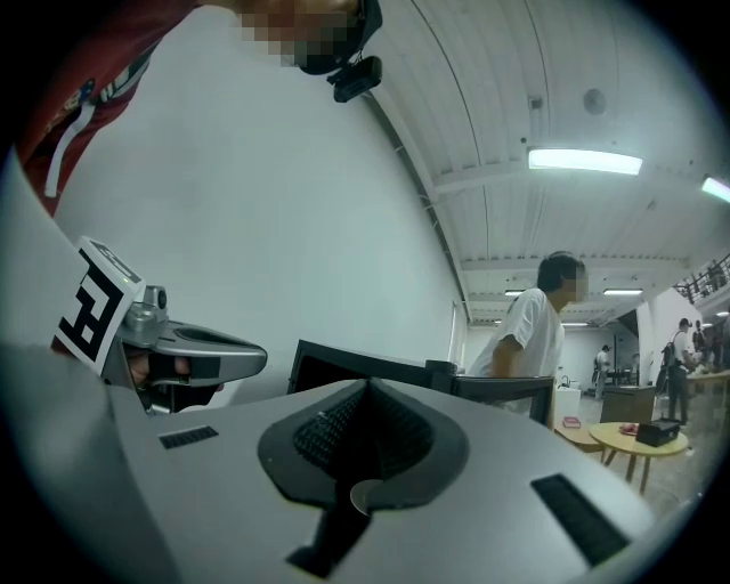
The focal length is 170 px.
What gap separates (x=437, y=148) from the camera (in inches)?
62.72

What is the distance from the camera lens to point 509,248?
9.676 ft

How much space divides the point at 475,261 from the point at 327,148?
153.12 inches

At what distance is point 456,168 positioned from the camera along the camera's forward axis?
1.775 meters

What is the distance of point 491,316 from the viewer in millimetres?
4734

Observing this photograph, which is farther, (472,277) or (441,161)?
(472,277)

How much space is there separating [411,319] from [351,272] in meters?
1.037

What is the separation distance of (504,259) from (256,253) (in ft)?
14.867

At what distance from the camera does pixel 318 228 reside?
33.84 inches

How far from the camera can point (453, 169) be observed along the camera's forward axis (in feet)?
5.919

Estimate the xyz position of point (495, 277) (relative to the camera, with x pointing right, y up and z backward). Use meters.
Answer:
(3.170, 0.298, -3.645)

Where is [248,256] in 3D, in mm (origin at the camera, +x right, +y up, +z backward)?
(-432, 124, -550)

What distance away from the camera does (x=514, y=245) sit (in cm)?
282.9

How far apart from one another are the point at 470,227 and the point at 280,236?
3222mm

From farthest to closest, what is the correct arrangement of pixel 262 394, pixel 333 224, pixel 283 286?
1. pixel 333 224
2. pixel 283 286
3. pixel 262 394

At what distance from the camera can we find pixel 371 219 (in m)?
1.285

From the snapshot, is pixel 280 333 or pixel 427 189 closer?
pixel 280 333
